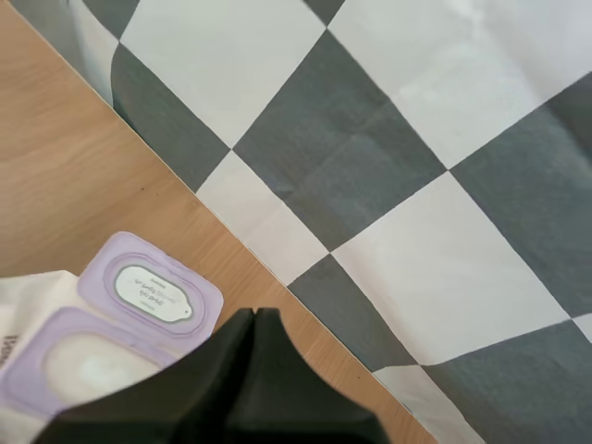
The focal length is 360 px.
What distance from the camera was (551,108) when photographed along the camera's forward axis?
23.9cm

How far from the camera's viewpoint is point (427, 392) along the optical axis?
0.408 metres

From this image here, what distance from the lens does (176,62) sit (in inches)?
14.22

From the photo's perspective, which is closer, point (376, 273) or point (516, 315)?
point (516, 315)

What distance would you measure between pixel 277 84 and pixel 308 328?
27.5cm

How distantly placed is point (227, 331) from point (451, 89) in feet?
0.836

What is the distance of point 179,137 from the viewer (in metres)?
0.402

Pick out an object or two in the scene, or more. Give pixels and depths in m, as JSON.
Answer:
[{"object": "open lid", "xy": [148, 288], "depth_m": 0.291}]

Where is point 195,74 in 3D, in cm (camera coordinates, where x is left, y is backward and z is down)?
(10.4, -36.0, -15.3)

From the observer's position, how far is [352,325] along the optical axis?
425 millimetres

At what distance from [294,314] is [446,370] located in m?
0.175

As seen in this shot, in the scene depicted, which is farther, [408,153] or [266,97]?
[266,97]

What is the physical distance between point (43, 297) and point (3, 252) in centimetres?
7.7

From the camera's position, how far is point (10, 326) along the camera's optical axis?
0.830ft

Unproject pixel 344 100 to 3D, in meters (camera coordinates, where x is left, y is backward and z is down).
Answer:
(-0.041, -0.316, -0.111)

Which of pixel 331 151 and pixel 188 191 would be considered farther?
pixel 188 191

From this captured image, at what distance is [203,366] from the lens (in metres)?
0.074

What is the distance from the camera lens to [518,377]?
0.328 m
